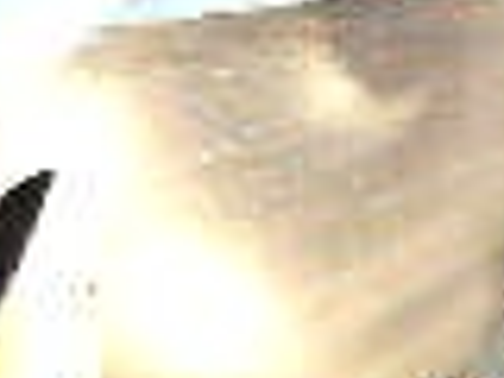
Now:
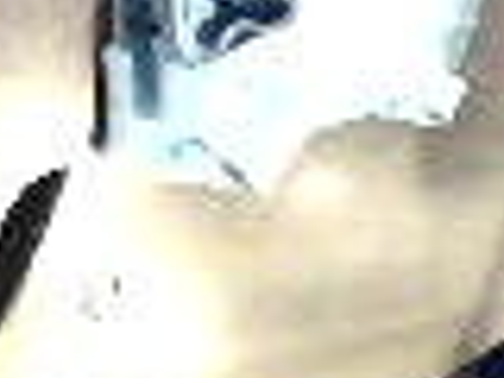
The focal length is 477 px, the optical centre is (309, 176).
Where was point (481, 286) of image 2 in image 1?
out of view
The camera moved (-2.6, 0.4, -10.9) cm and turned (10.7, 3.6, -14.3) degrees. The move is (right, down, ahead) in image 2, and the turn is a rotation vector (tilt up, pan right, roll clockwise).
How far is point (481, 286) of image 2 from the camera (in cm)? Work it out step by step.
Match in image 1: out of view, so can't triangulate
Depth by eye ~ 46.1 cm
